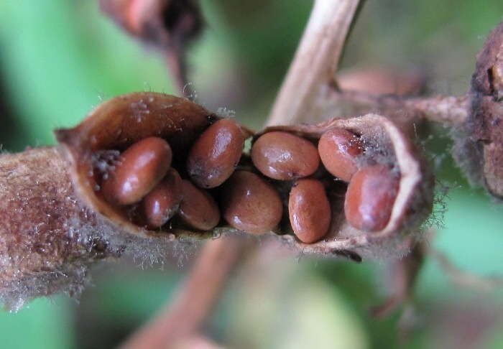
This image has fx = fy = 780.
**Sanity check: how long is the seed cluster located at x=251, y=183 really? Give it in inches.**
0.6 in

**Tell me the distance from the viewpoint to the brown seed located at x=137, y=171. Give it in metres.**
0.035 m

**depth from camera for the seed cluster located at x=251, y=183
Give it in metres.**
0.040 m

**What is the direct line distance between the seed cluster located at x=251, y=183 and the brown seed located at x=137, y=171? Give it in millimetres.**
7 mm

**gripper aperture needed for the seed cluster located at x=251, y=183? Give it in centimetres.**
0.5 cm

